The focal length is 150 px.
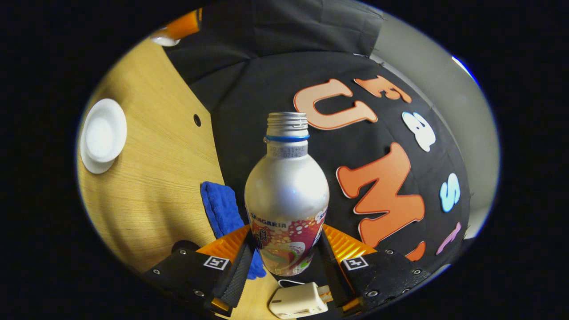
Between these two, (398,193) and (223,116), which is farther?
(223,116)

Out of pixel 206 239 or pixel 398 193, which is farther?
pixel 398 193

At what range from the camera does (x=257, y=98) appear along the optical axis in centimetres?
49.8

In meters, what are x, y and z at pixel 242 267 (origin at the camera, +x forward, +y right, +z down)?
(0.074, -0.031, 0.085)

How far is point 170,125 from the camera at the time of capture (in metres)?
0.279

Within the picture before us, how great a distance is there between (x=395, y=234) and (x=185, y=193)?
61.1cm

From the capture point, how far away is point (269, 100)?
1.631ft

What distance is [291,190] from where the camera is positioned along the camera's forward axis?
0.082 m

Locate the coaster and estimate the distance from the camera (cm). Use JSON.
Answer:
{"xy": [184, 246], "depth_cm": 15.3}

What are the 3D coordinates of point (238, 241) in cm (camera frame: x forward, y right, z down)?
(10.3, -4.1, 7.6)

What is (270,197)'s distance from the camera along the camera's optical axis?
8.3 cm

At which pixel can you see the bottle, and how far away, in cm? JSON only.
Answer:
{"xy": [286, 191], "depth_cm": 8.2}

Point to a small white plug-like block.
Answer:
(297,302)

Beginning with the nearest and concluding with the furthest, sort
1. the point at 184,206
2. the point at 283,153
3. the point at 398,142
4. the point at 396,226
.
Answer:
1. the point at 283,153
2. the point at 184,206
3. the point at 396,226
4. the point at 398,142

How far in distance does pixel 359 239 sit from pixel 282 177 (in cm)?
41.4

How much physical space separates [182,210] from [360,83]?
2.825 feet

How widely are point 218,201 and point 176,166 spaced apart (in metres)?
0.145

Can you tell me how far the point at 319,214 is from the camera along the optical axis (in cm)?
8.9

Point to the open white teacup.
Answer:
(104, 130)

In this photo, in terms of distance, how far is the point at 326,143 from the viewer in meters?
0.437

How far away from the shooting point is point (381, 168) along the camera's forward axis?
381mm
